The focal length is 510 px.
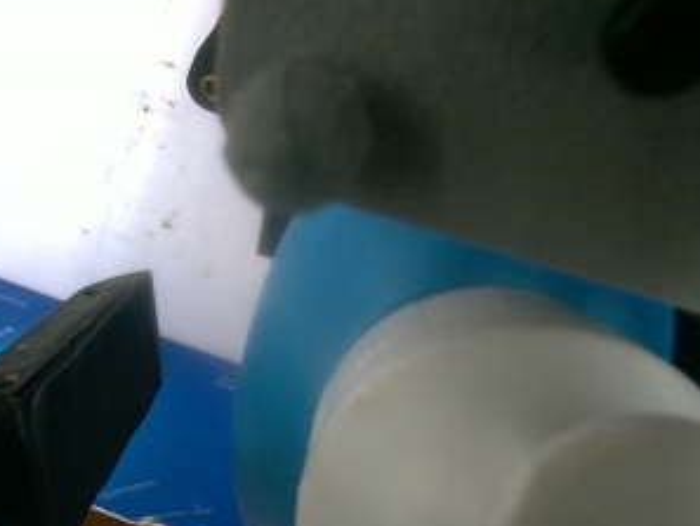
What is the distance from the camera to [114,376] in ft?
0.280

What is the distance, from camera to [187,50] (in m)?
0.319

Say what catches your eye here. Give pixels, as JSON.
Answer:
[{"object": "white cap", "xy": [505, 425]}]

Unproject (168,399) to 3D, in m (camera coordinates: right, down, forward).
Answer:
(-0.107, 0.080, 0.296)

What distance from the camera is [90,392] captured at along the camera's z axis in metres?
0.078

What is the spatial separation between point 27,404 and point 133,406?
3.1cm

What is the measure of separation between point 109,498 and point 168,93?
0.782 ft

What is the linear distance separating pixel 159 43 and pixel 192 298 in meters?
0.169

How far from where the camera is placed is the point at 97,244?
1.141 ft

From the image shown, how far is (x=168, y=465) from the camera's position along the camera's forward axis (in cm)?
24.5

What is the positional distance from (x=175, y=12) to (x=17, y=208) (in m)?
0.171

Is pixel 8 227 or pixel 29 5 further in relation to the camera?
pixel 8 227

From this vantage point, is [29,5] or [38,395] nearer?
[38,395]

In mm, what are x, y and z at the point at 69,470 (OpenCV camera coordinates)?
(-41, 30, 73)

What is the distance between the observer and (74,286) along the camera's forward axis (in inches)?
13.95

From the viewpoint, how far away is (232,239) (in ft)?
1.137

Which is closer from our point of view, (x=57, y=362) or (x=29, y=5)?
(x=57, y=362)

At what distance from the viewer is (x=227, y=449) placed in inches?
10.78
